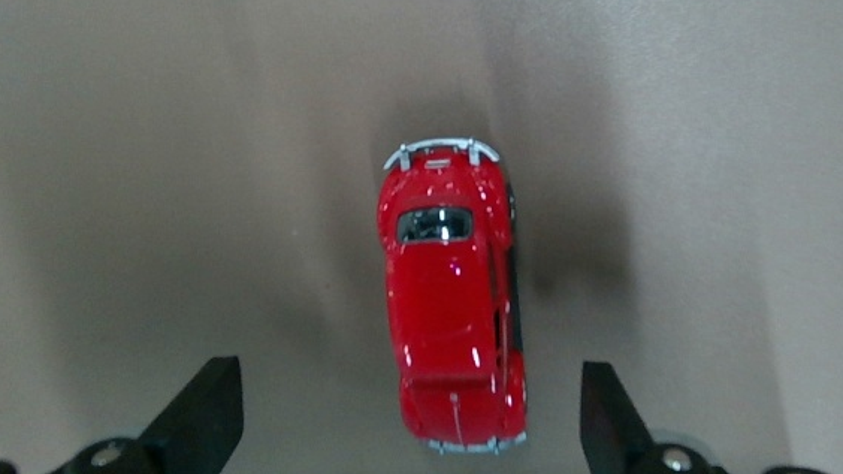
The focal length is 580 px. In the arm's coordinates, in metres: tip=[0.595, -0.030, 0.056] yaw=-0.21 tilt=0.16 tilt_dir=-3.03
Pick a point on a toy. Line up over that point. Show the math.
Toy: pixel (452, 305)
Spot straight below the gripper: (431, 340)
Gap right in the picture ≈ 0.007 m
Gap up in the picture ≈ 0.012 m
Picture right, in the arm's axes = (cos(yaw), sin(yaw)) = (cos(-0.21), sin(-0.21)) = (0.978, -0.208)
Picture up, in the arm's axes = (-sin(yaw), cos(yaw)) = (0.208, 0.978)
Move = gap right × picture right + gap up × picture up = 0.007 × (0.978, -0.208) + 0.012 × (0.208, 0.978) = (0.009, 0.010) m
Target = tip + move = (0.595, -0.030) + (0.009, 0.010) = (0.604, -0.020) m
Distance to move = √(0.009² + 0.010²) = 0.013 m
Lined up already (within 0.02 m)? 0.013 < 0.02, so yes
